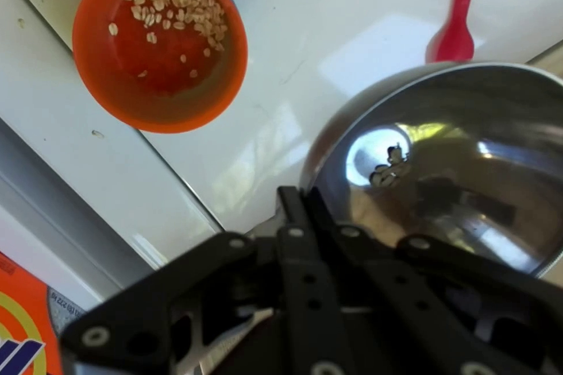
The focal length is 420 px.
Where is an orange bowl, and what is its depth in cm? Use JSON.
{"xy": [162, 79], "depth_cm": 34.1}
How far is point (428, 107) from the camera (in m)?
0.184
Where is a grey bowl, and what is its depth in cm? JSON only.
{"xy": [463, 197], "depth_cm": 19.4}
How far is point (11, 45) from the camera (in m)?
0.337
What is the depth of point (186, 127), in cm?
31.4
